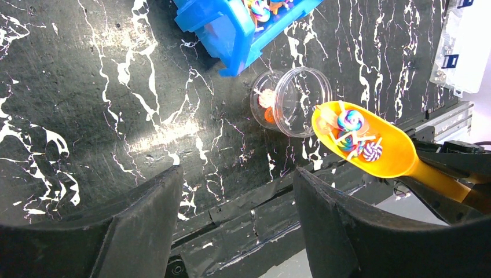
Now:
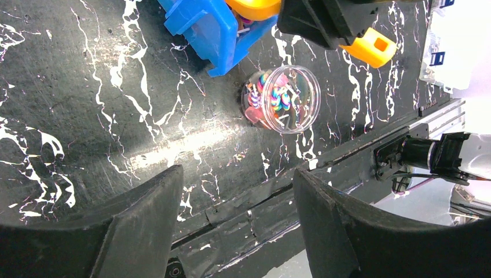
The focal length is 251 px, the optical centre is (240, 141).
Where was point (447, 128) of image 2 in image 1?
[453, 131]
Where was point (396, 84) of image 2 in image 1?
[406, 86]
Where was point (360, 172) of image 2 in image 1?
[364, 174]
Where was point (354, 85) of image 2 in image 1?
[364, 86]
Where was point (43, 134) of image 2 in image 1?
[47, 132]
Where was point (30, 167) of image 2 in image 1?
[34, 164]
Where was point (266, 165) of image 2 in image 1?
[272, 166]
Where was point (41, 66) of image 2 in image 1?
[46, 62]
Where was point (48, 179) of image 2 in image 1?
[52, 177]
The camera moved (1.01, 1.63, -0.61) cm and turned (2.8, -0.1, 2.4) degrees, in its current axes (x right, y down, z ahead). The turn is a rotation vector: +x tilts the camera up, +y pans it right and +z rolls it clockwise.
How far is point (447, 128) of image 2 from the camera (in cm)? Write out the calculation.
In image 1: (453, 131)
Lens distortion: small
Corrected for the turn = (453, 131) rotated by (-2.8, 0.1, -2.4) degrees = (453, 134)
Disparity in x = 453 − 447 = 6 px, too small to triangulate
Depth ≈ 64.6 cm
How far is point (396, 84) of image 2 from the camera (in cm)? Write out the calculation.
In image 1: (406, 86)
Lens distortion: small
Corrected for the turn = (406, 86) rotated by (-2.8, 0.1, -2.4) degrees = (403, 92)
Disparity in y = 92 − 84 = 8 px, too small to triangulate
Depth ≈ 50.5 cm
